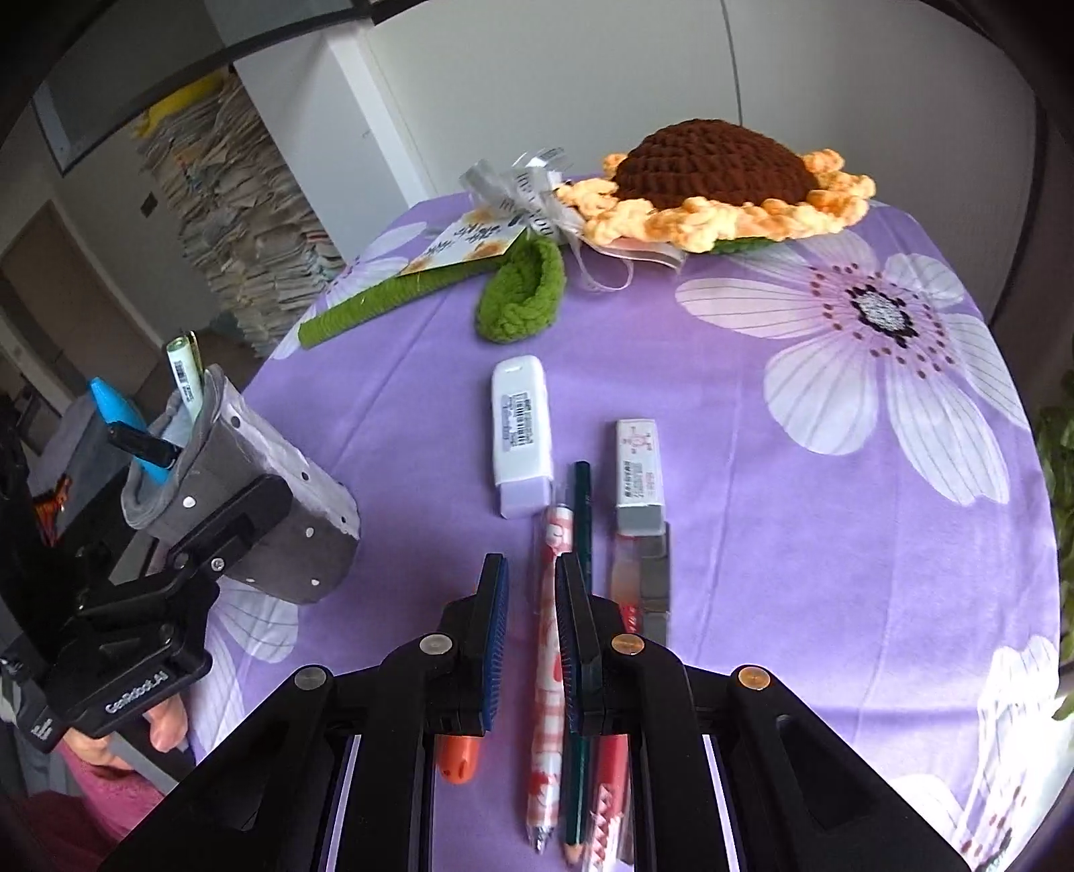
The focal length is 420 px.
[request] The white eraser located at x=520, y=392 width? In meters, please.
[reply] approx. 0.025 m
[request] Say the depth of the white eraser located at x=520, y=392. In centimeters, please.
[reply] approx. 18.4 cm
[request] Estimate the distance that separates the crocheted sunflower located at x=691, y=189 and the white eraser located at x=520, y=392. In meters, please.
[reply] approx. 0.147 m
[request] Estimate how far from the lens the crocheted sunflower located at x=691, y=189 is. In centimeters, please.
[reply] approx. 17.7 cm
